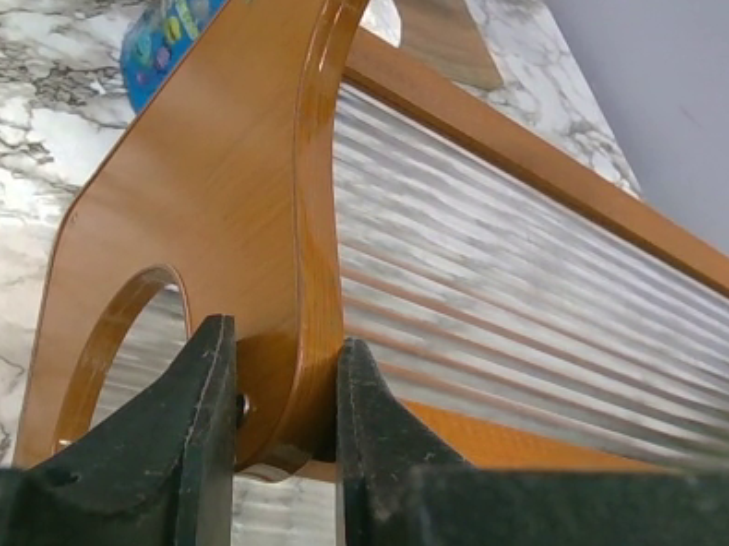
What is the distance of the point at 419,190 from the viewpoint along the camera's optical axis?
0.264 meters

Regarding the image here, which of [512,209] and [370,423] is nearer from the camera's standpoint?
[370,423]

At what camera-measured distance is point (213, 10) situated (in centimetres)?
31.7

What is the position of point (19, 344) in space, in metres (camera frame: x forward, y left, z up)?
(0.272, 0.134, -0.027)

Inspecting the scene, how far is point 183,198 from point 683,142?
2.499ft

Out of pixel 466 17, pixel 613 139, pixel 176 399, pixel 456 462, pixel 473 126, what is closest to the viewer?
pixel 456 462

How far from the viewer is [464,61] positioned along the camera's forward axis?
63.5cm

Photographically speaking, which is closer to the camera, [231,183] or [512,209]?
[231,183]

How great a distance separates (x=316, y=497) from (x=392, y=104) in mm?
184

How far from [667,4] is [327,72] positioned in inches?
31.50

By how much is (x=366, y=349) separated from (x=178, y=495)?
0.174 ft

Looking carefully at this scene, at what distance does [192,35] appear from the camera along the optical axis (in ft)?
1.079

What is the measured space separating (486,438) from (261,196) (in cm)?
7.9

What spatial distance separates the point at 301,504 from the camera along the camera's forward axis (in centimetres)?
32.6

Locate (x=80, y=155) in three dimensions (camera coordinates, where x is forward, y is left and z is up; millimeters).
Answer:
(331, 134, 55)

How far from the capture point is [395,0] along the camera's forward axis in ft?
1.973

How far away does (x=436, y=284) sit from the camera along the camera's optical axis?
0.263 metres

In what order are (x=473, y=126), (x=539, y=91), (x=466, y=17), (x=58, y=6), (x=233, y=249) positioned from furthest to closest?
(x=539, y=91) → (x=466, y=17) → (x=58, y=6) → (x=473, y=126) → (x=233, y=249)

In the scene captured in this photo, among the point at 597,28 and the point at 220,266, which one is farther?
the point at 597,28

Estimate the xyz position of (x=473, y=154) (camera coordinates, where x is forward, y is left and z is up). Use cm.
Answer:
(28.5, -4.2, 4.7)

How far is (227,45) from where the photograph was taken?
19.0 centimetres

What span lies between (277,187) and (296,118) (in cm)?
1.6

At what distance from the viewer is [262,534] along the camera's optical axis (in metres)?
0.307
